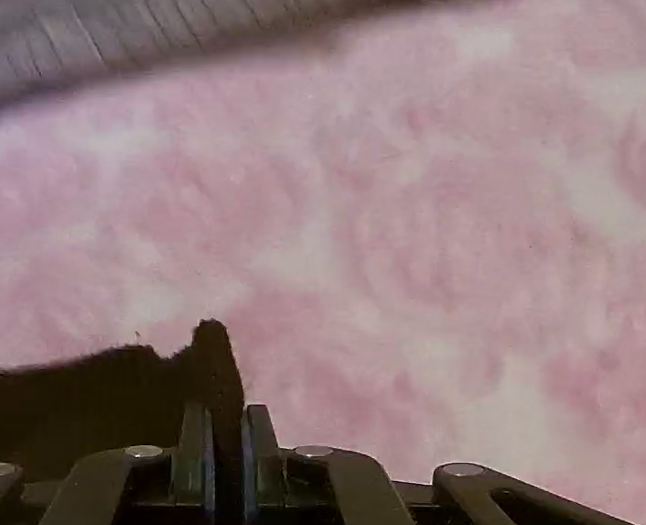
3D dist the point at (552, 60) to the point at (502, 238):
20 centimetres.
the point at (399, 76) → the point at (180, 289) length:
23 centimetres.
the point at (552, 60) observed depth:
43 centimetres.
